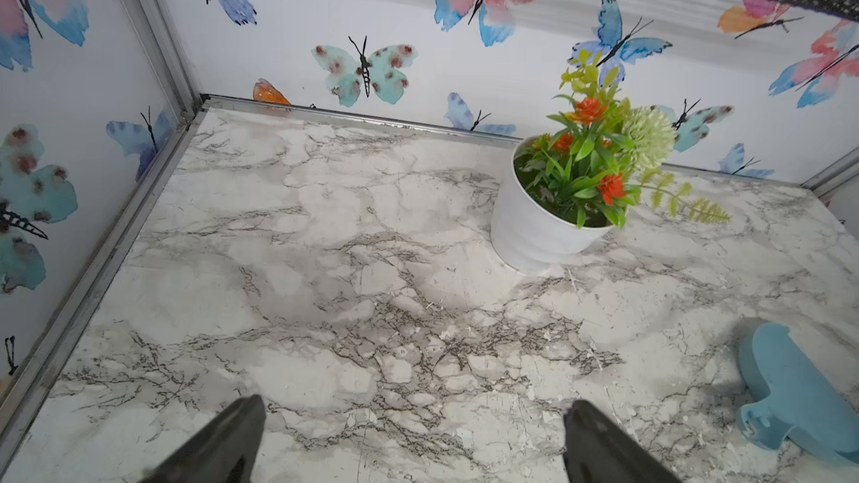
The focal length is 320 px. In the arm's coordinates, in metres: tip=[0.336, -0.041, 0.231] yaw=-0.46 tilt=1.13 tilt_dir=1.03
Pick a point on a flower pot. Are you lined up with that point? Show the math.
Flower pot: pixel (540, 226)
Where the gripper would land if lowered vertically: (365, 464)
Gap right in the picture ≈ 0.152 m
Gap up in the picture ≈ 0.179 m
Picture right, in the arm's axes = (cos(yaw), sin(yaw)) = (cos(-0.46), sin(-0.46)) = (0.896, -0.444)
Picture up, in the arm's axes = (-sin(yaw), cos(yaw)) = (0.444, 0.896)
Move = gap right × picture right + gap up × picture up = 0.152 × (0.896, -0.444) + 0.179 × (0.444, 0.896) = (0.216, 0.093) m
Goal = tip + move = (0.336, -0.041) + (0.216, 0.093) = (0.552, 0.052) m
Distance to move = √(0.216² + 0.093²) = 0.235 m
Lined up (within 0.02 m)? 0.235 ≥ 0.02, so no
